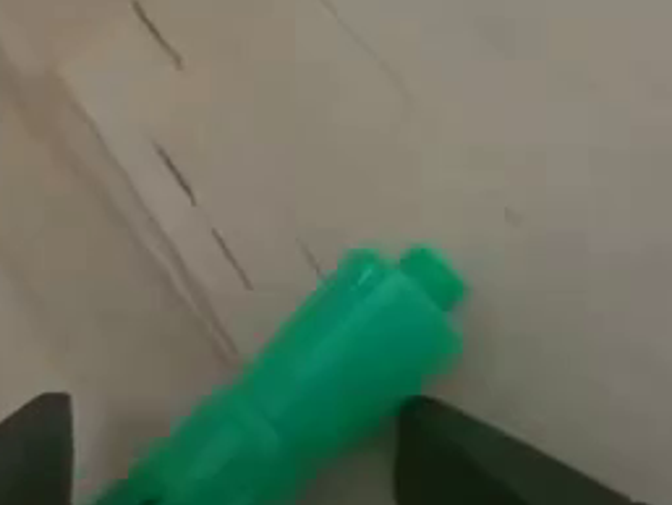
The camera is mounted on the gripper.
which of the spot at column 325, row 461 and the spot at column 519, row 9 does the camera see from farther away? the spot at column 519, row 9
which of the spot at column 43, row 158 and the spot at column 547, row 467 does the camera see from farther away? the spot at column 43, row 158
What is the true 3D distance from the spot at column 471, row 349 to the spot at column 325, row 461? around 2.5cm
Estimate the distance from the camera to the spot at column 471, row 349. around 11.5cm
